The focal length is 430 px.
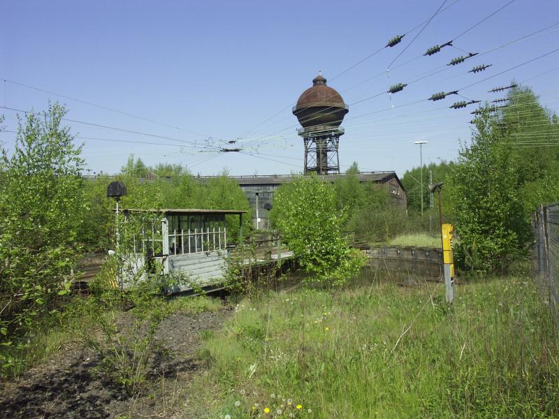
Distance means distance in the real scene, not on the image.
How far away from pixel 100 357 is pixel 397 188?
5404 cm

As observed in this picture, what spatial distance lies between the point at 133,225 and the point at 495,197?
12.5 metres

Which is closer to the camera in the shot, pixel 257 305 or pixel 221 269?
pixel 257 305

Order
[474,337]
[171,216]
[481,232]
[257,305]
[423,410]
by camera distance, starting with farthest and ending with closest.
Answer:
[481,232] > [171,216] > [257,305] > [474,337] > [423,410]

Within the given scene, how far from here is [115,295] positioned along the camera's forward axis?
752 centimetres

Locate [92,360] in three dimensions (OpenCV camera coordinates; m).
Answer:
(-2.57, 2.08, 5.96)

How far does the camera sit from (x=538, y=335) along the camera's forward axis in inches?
146

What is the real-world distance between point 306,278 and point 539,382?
11.1 m

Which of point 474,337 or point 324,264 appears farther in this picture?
point 324,264

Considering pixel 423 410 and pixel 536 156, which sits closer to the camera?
pixel 423 410

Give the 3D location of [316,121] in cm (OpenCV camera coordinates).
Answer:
(363, -875, 4288)

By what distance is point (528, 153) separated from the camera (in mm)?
31062

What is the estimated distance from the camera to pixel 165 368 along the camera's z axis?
570 cm

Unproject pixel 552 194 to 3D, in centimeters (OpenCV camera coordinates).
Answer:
(996, -55, 1580)

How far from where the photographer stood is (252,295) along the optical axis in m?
12.0

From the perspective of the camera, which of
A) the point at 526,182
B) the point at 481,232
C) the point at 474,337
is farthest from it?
the point at 526,182

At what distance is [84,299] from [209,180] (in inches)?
1058

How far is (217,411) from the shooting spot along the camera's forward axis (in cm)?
411

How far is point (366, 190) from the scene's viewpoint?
3966 centimetres

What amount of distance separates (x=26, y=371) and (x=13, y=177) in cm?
838

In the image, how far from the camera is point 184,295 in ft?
42.5

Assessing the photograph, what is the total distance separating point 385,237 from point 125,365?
97.9 ft

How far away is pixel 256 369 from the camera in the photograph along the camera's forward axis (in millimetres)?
5090
